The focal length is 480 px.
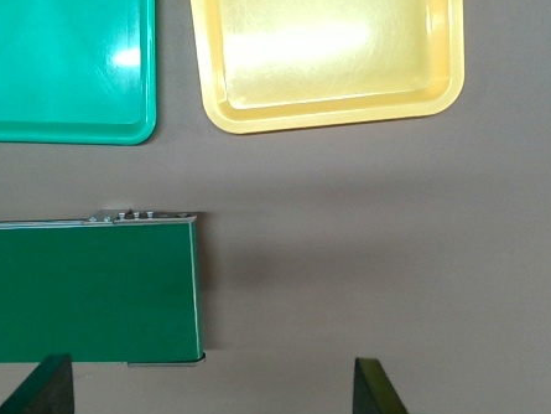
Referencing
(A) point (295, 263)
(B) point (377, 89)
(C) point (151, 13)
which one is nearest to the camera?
(C) point (151, 13)

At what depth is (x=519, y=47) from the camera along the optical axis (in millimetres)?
501

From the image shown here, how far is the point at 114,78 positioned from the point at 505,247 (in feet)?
1.542

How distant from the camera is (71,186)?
0.534m

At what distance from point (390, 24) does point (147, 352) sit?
426 millimetres

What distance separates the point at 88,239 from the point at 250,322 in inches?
8.31

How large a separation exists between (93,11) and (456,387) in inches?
23.37

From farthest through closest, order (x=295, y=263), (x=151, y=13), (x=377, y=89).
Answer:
(x=295, y=263) > (x=377, y=89) > (x=151, y=13)

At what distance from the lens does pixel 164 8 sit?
49.4cm

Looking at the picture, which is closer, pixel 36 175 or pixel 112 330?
pixel 112 330

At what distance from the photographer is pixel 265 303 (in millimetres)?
562

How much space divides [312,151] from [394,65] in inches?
4.89

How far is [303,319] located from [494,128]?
0.975 feet

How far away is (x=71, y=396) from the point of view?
14.9cm

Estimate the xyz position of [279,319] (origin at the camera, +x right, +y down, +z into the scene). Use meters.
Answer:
(0.004, 0.131, 0.566)

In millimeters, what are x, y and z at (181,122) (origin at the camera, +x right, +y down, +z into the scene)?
(-103, -93, 519)

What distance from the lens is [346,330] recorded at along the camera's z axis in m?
0.568

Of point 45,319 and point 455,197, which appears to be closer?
point 45,319

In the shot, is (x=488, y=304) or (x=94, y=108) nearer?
(x=94, y=108)

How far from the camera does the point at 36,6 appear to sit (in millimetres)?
493

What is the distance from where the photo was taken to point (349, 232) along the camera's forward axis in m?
0.544

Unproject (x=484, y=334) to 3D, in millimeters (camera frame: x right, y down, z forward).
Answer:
(241, 147, 568)

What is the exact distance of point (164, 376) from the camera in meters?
0.583
